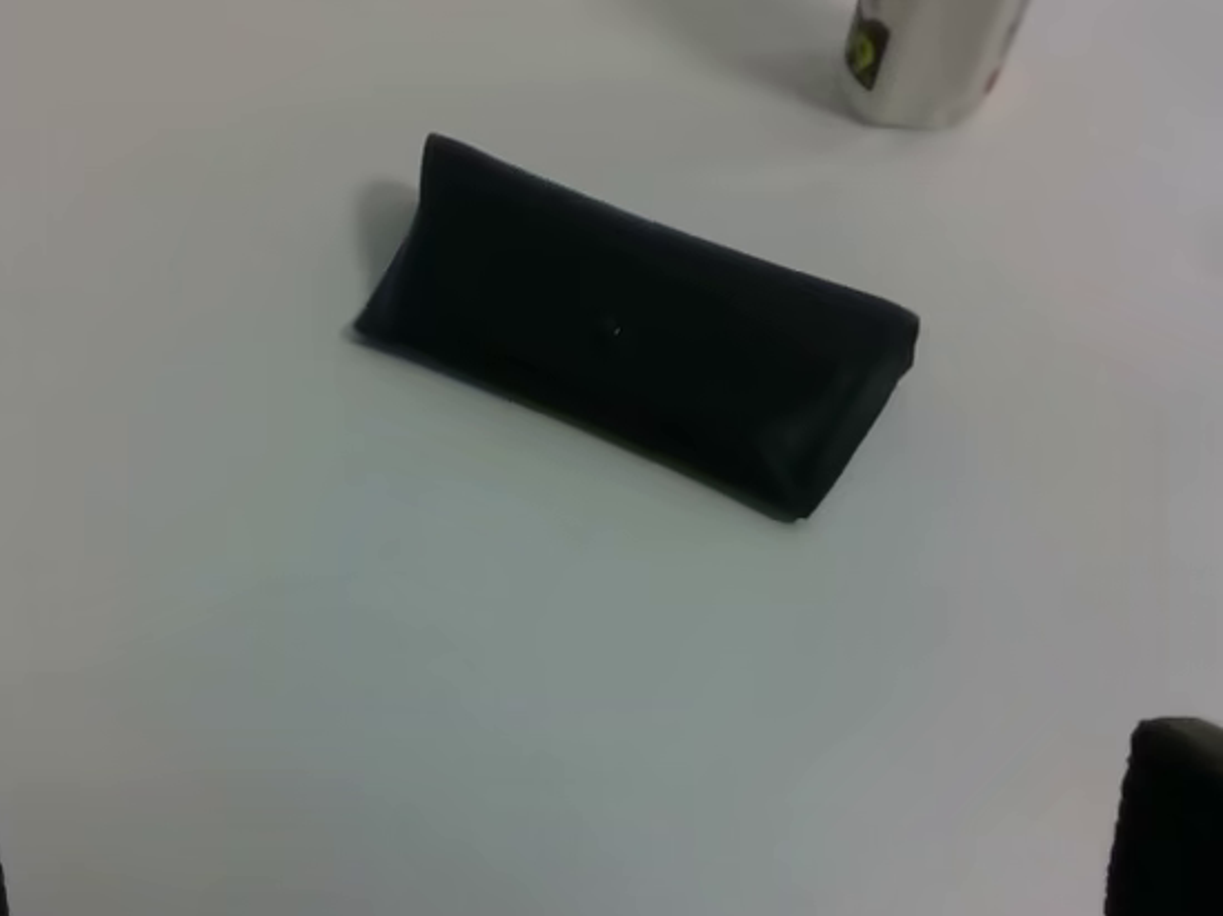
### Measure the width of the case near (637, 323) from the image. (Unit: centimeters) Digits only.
6.4

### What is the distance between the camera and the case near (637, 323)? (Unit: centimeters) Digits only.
39.8

